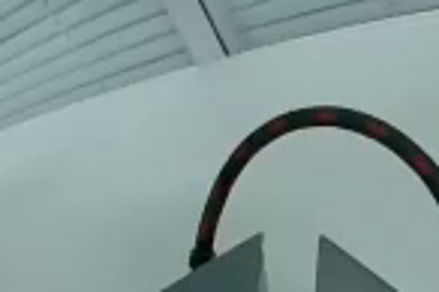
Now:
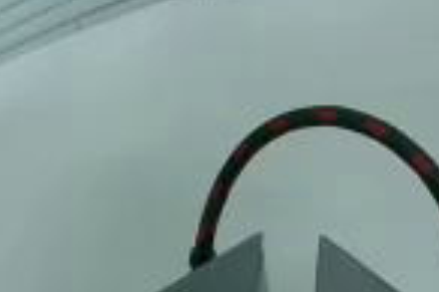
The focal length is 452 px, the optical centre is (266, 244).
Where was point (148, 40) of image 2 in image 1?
[166, 90]
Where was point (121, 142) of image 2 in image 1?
[147, 195]
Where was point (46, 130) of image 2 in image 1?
[72, 179]
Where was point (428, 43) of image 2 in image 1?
[434, 97]
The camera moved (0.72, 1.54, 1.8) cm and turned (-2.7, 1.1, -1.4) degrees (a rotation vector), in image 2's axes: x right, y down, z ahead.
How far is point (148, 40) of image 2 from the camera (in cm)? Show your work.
In image 1: (166, 90)
Lens distortion: too large to triangulate
Depth by eye ≈ 34.7 cm
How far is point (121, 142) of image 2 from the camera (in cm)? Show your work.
In image 1: (147, 195)
Lens distortion: too large to triangulate
Depth by eye ≈ 27.6 cm
